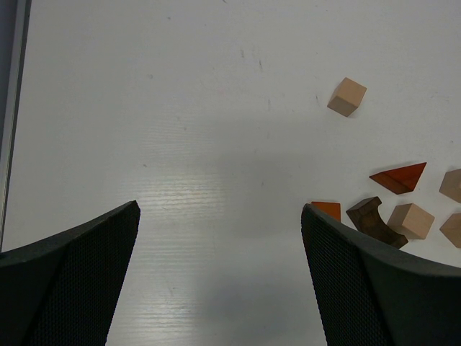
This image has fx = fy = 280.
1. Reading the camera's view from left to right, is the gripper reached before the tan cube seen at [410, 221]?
Yes
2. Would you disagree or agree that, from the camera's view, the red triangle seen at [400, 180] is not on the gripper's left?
Agree
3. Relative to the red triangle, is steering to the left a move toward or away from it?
Away from
